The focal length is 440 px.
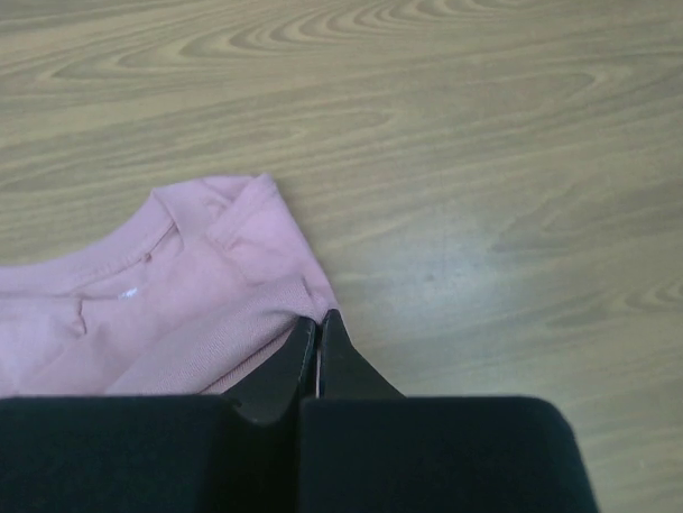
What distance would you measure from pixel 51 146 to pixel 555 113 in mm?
357

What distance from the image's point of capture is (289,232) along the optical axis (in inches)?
11.24

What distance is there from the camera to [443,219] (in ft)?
1.00

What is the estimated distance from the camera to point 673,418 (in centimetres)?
29.3

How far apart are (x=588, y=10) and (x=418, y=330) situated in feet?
0.88

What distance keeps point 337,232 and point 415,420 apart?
27.0 cm

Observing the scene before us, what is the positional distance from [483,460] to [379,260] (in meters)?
0.27

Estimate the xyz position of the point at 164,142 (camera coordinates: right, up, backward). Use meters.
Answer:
(-0.123, 0.079, -0.305)

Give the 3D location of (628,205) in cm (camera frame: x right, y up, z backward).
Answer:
(20.2, 3.6, -30.9)

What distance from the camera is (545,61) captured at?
31.9 centimetres

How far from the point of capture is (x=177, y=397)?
0.04m

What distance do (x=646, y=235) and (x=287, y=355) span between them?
0.31m

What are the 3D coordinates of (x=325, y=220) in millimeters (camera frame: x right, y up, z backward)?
(-11, 24, -302)

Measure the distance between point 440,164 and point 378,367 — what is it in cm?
14.6

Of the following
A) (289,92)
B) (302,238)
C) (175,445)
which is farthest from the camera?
(289,92)

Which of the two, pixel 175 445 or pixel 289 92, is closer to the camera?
pixel 175 445

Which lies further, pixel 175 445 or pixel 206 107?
pixel 206 107

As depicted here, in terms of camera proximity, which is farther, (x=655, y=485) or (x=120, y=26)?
(x=120, y=26)

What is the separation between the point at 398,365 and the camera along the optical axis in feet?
0.96

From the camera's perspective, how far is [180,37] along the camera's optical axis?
1.030 ft

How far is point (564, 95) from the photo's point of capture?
317mm

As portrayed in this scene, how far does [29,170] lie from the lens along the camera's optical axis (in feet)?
0.99

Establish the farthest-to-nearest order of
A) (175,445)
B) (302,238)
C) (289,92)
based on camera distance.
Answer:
(289,92), (302,238), (175,445)
